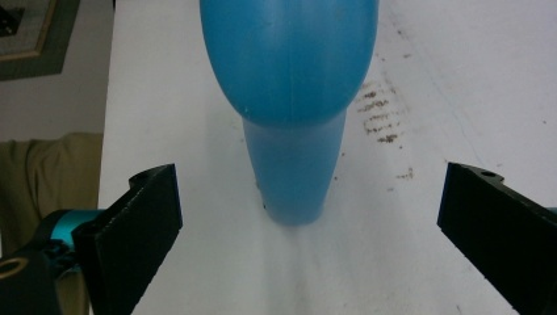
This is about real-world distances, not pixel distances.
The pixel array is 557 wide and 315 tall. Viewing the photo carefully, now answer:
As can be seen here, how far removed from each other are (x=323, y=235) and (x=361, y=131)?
0.09 m

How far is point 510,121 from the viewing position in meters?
0.23

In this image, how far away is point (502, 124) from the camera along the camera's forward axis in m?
0.23

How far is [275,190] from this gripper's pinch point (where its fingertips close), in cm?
2.9

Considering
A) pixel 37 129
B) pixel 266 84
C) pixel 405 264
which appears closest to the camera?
pixel 266 84

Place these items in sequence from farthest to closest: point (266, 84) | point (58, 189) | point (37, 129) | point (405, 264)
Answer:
1. point (37, 129)
2. point (58, 189)
3. point (405, 264)
4. point (266, 84)

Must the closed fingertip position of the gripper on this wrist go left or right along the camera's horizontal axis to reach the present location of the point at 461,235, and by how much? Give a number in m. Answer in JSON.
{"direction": "right", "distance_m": 0.049}

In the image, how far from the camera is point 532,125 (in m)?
0.23

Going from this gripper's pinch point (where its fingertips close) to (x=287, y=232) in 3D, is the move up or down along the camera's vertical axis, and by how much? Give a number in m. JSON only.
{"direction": "down", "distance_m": 0.048}

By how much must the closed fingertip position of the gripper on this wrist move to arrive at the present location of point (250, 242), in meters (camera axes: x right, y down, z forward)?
(-0.029, 0.055, 0.092)

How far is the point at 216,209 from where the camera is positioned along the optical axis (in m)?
0.22

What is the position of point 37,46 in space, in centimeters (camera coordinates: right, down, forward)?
(-107.9, -49.6, 127.1)

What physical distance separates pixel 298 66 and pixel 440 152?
0.20 meters

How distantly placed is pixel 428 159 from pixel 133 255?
219 mm

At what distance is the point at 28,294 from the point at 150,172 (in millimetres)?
43

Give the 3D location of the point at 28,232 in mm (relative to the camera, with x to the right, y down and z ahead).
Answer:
(-297, 90, 337)

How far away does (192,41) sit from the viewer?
11.70 inches

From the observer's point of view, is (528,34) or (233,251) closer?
(233,251)

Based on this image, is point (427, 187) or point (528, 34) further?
point (528, 34)

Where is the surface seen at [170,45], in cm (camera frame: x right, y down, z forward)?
(-11.3, -11.7, 29.7)

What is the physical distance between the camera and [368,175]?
0.22 m

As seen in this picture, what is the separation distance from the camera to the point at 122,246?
0.217ft

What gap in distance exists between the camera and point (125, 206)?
68 millimetres

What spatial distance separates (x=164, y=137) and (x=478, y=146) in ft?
0.85

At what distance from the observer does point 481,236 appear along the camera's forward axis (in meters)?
0.08

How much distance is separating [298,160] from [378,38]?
0.755 ft
